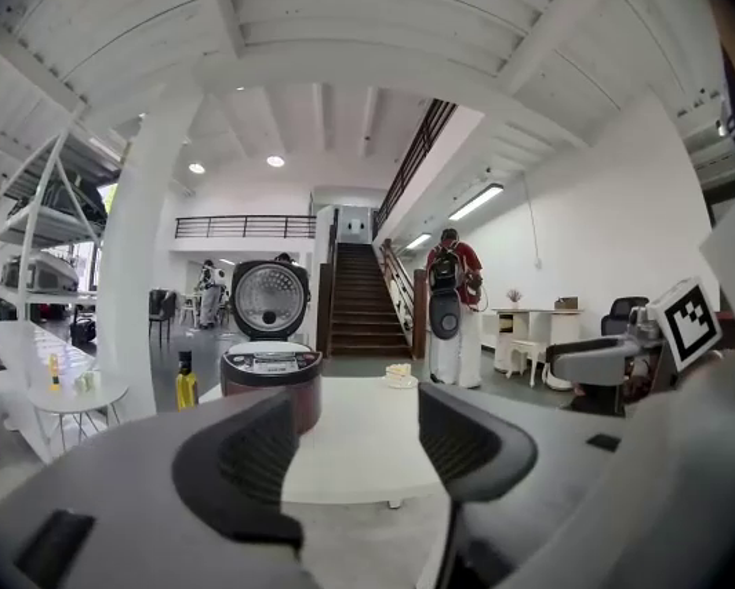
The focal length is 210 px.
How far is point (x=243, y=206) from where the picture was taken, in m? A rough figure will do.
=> approx. 5.6 m
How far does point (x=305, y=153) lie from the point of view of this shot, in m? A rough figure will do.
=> approx. 5.8 m
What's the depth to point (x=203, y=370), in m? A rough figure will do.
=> approx. 2.0 m
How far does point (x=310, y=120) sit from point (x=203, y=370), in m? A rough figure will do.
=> approx. 6.1 m
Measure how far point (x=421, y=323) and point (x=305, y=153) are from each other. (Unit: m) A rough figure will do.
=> approx. 6.4 m
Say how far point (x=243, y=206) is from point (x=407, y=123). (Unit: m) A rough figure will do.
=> approx. 5.5 m
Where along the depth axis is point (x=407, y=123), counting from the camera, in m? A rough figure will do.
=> approx. 4.6 m
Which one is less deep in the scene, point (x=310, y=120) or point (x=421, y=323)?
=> point (x=421, y=323)
